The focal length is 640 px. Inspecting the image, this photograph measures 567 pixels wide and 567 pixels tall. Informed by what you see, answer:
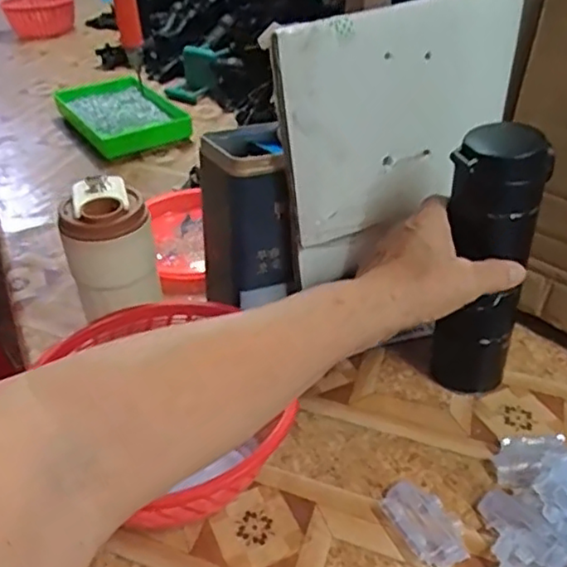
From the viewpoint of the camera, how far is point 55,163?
99.6cm

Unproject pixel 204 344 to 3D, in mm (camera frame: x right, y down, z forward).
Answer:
(-42, 32, 336)

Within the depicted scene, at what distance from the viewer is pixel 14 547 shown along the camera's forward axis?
9.66 inches

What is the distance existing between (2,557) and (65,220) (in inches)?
13.72

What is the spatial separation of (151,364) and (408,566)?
9.58 inches

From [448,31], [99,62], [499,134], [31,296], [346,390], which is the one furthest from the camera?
[99,62]

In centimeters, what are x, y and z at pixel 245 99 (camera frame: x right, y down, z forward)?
(-6.4, -31.5, 109.3)

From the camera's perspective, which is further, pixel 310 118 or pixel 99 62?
pixel 99 62

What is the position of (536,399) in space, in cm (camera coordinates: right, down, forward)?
(21.9, 10.0, 54.7)

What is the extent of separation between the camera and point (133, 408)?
30.2 centimetres

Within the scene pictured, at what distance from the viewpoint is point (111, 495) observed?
0.982 feet

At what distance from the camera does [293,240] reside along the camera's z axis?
54.1cm

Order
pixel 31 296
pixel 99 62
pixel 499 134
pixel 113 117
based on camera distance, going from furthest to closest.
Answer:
pixel 99 62
pixel 113 117
pixel 31 296
pixel 499 134

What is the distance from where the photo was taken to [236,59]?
1.204 m

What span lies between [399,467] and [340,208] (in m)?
0.216

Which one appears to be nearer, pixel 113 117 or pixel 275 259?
pixel 275 259

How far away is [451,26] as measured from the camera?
51.2cm

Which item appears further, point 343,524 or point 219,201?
point 219,201

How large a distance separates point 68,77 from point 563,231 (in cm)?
109.5

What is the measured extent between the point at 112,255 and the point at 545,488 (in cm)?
37.7

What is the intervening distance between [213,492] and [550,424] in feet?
0.965

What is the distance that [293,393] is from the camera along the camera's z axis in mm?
382

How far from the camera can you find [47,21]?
5.165 feet
